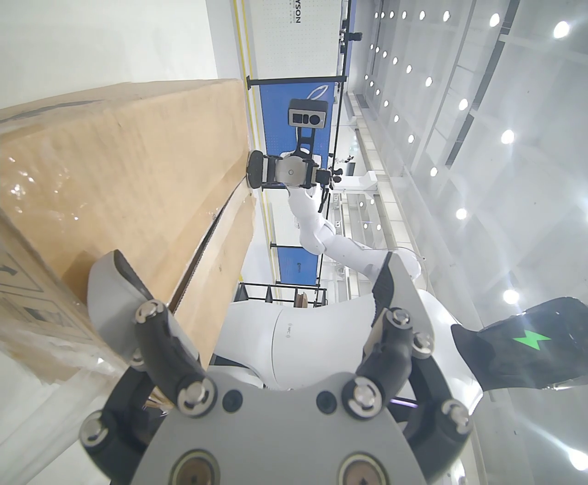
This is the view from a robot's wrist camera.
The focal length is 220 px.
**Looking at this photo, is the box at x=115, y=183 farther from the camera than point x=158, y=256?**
Nope.

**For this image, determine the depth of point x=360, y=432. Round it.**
0.05m.

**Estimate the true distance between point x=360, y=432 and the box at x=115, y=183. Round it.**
0.14m.

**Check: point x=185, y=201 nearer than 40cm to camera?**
Yep.

